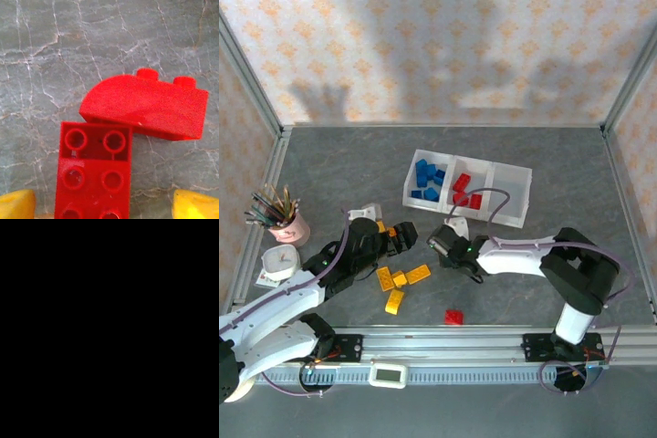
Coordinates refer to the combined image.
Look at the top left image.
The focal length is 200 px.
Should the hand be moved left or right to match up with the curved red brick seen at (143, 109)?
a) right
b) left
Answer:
a)
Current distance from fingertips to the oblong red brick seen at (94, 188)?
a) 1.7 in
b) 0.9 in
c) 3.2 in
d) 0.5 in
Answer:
d)
